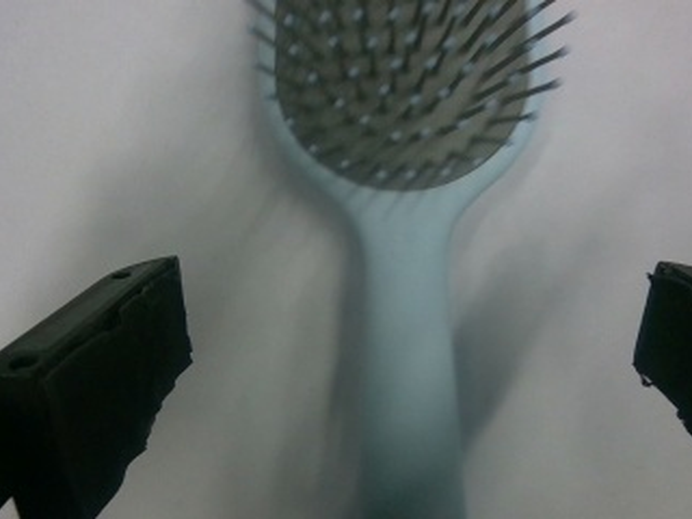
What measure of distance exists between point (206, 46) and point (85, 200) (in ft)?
0.19

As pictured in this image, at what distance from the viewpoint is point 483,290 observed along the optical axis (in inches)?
5.11

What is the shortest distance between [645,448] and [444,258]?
0.08 meters

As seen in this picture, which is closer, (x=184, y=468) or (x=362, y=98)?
(x=362, y=98)

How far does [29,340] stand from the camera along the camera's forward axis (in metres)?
0.07

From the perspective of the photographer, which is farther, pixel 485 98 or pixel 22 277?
pixel 22 277

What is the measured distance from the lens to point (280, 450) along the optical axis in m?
0.14

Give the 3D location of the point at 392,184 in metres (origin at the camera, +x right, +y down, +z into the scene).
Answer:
(0.011, -0.018, 0.111)

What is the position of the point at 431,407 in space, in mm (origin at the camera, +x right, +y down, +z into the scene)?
(20, 34, 108)

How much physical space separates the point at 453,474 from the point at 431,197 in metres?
0.07

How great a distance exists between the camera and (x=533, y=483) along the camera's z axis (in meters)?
0.13

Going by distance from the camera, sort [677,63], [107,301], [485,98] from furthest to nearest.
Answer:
[677,63]
[485,98]
[107,301]

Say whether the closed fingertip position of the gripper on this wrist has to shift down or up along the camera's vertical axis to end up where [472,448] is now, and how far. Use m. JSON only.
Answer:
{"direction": "down", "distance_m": 0.047}

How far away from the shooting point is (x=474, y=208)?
0.13 m

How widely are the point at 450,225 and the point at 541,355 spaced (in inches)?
1.90

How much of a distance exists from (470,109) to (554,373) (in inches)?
3.00

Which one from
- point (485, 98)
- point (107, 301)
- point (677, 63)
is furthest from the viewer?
point (677, 63)

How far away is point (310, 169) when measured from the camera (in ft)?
0.38

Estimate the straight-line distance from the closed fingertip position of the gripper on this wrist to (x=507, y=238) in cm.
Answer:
3.7

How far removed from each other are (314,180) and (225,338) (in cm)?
5.4

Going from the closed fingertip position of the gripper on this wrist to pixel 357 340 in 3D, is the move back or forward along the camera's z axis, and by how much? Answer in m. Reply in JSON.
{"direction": "forward", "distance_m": 0.021}

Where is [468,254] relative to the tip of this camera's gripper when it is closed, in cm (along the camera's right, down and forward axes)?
(1.9, -0.8, 1.8)

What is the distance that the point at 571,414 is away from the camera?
128 millimetres

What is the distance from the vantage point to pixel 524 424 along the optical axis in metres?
0.13

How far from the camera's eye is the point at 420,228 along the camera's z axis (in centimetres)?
11.1

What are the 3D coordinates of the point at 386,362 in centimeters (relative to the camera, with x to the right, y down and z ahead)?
(1.0, 2.4, 11.0)

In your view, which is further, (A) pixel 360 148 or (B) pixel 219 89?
(B) pixel 219 89
